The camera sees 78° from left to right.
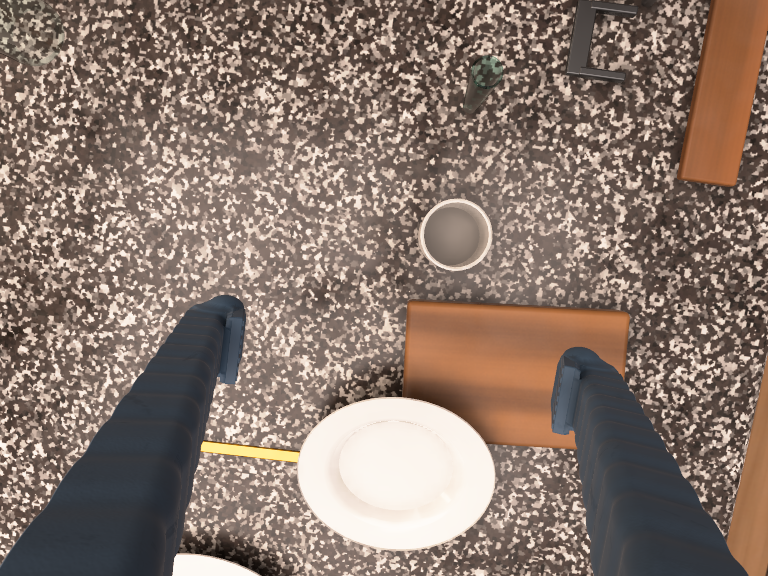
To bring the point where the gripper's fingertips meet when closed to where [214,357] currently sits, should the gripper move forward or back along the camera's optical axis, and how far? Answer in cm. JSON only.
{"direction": "back", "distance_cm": 10.0}

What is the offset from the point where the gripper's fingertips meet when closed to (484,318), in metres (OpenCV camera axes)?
(0.082, -0.016, 0.130)

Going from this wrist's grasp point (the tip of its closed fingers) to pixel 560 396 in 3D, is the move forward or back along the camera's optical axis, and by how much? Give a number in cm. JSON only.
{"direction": "back", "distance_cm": 4.3}

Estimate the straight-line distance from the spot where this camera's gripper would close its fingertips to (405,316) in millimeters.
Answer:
157

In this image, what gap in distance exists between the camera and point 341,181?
1.468ft

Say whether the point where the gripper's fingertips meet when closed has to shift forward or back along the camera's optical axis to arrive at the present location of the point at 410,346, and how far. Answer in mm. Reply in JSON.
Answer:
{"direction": "forward", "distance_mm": 134}

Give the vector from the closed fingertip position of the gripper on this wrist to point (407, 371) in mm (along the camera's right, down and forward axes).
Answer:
(13, 33, 136)

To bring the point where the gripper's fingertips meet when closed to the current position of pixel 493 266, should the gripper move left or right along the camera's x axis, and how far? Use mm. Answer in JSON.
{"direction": "right", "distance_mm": 94}

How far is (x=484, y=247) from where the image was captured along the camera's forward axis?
15.96 inches

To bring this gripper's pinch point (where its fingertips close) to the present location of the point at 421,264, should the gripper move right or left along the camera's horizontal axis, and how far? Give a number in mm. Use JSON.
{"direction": "right", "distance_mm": 27}

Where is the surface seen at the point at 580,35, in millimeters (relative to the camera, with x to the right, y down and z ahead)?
(174, -224, 423)

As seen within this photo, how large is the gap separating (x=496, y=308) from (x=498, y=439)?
4.76 inches

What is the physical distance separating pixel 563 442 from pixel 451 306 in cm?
16.2

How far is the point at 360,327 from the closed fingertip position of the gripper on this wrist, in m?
0.16

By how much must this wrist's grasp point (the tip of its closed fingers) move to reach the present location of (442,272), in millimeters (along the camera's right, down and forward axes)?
(46, -58, 151)

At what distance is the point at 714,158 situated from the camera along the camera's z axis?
0.42 metres

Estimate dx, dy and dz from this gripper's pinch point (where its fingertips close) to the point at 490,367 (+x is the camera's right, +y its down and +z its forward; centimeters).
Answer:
(8.8, 2.8, 13.3)

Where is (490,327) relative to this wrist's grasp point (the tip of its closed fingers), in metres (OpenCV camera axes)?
(0.087, -0.008, 0.130)

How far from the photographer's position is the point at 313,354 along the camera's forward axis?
0.46m

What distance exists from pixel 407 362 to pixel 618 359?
18.9 cm
